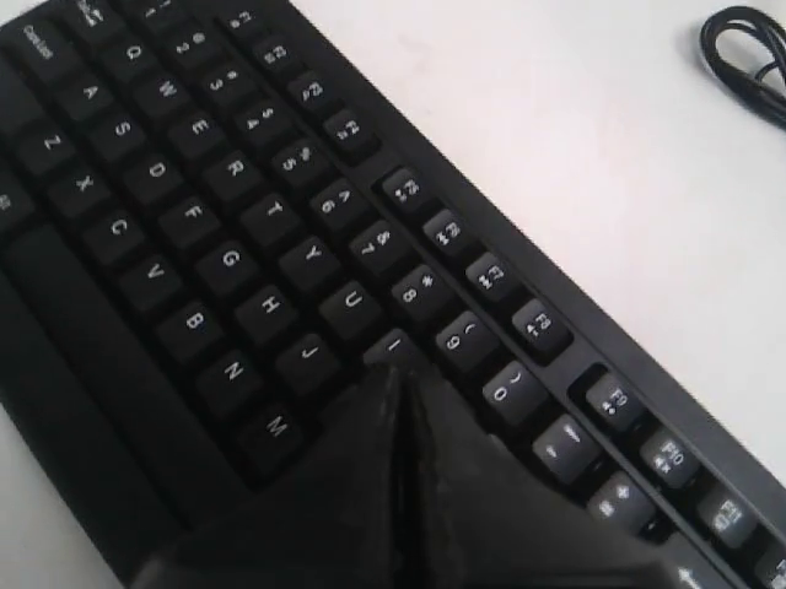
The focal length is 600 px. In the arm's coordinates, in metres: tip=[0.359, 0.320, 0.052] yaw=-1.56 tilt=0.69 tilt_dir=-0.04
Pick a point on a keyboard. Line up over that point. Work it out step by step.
Keyboard: at (233, 233)
Going straight down, the gripper lands at: (387, 447)
Error right in the picture: about -0.047 m
Error up in the picture: about 0.061 m
Picture right, in the arm's axes = (cos(yaw), sin(yaw)) = (cos(-1.56), sin(-1.56)) = (0.011, -1.000)
Picture up, in the arm's axes = (-sin(yaw), cos(yaw)) = (1.000, 0.011)
Move = error right * picture right + error up * picture up = -0.047 * (0.011, -1.000) + 0.061 * (1.000, 0.011) = (0.060, 0.048) m
Goal = tip + move = (0.359, 0.320) + (0.060, 0.048) = (0.419, 0.368) m
Length of the move = sqrt(0.060^2 + 0.048^2) = 0.077 m
Lined up to begin with (within 0.02 m)? 0.077 >= 0.02, so no
